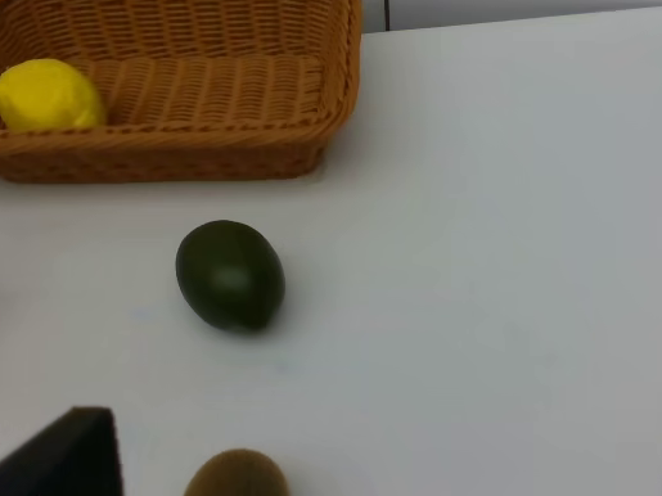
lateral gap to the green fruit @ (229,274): left by 8.0 centimetres
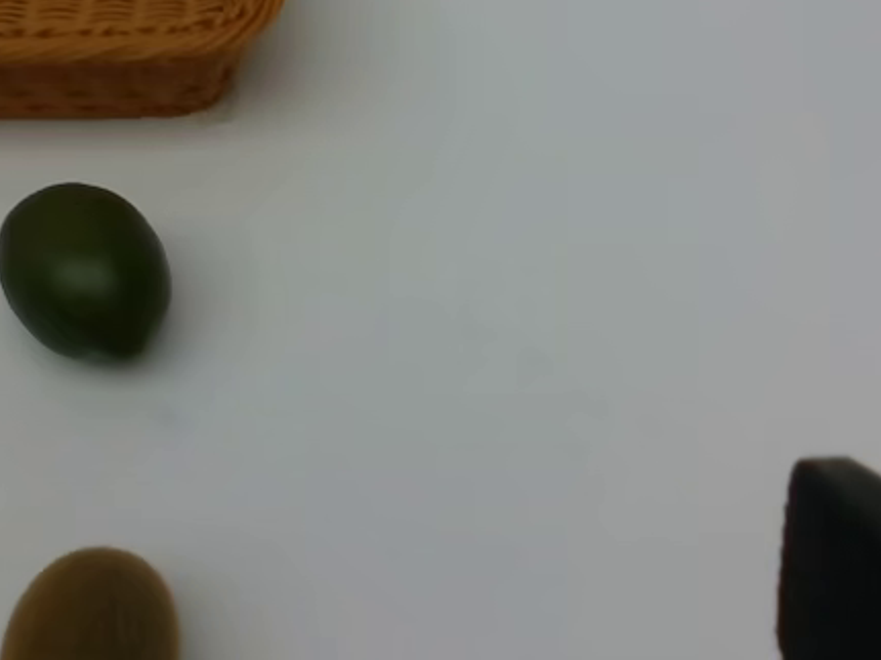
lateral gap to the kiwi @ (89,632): left by 6.4 centimetres
